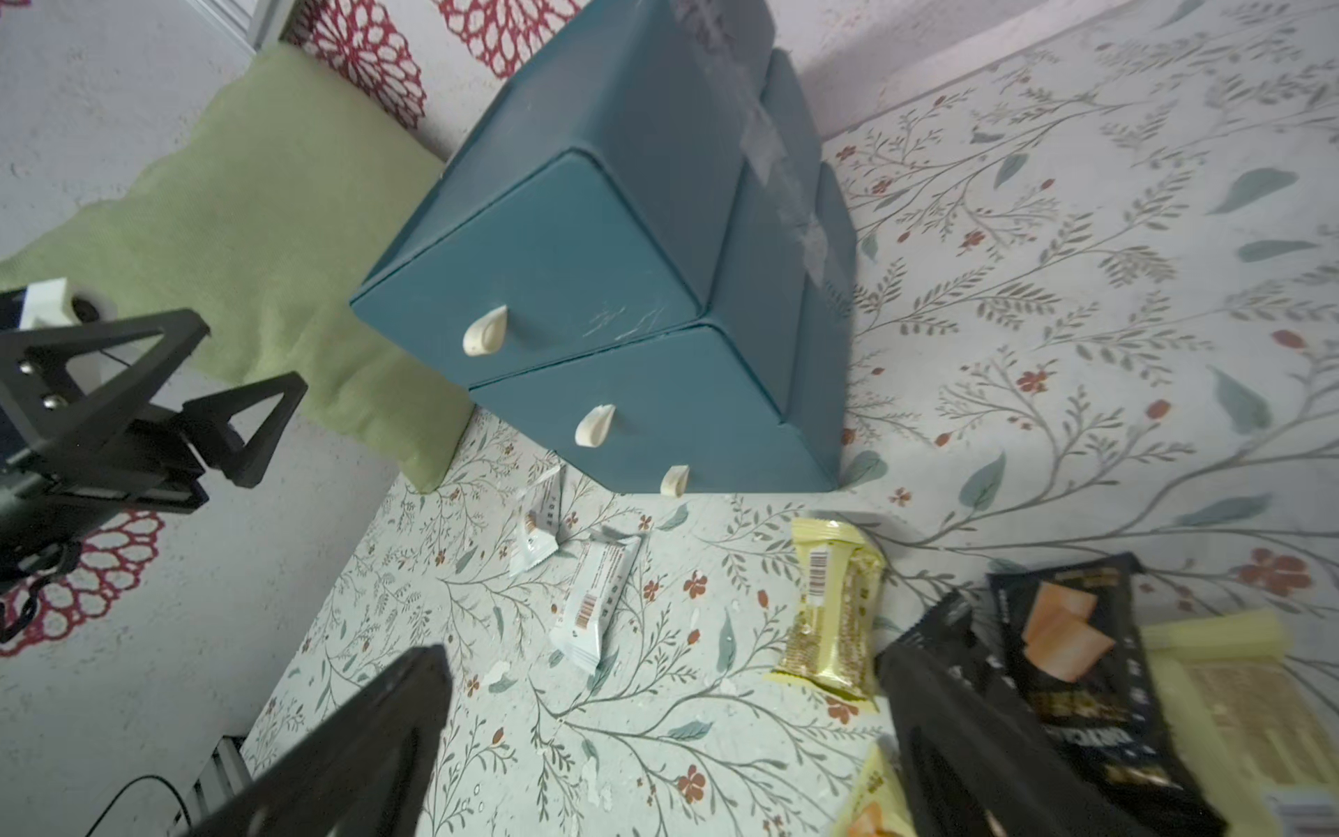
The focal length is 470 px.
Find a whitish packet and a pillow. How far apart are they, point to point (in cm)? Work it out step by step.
Whitish packet: pixel (541, 498), depth ≈ 42.2 cm
Pillow: pixel (248, 231), depth ≈ 48.2 cm
Offset across the image ≈ 40.3 cm
Depth offset = 48.2 - 42.2 = 6.0 cm
Straight-line distance = √(offset across the image² + depth offset²) = √(40.3² + 6.0²) = 40.7 cm
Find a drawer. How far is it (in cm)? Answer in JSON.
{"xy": [694, 413], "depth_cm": 24.1}
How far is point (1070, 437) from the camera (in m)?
0.224
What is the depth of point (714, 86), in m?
0.199
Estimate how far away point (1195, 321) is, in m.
0.219
